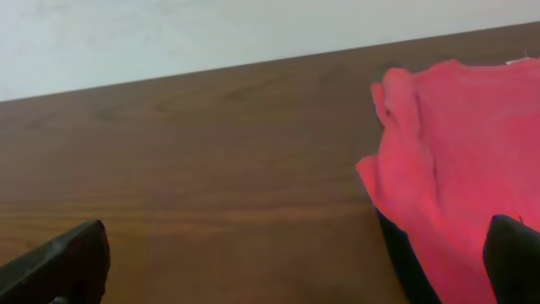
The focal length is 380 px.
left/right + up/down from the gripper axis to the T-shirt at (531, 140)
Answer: right by 21.7 centimeters and down by 9.9 centimeters
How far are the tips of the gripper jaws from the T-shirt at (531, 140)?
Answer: 33.5 centimeters
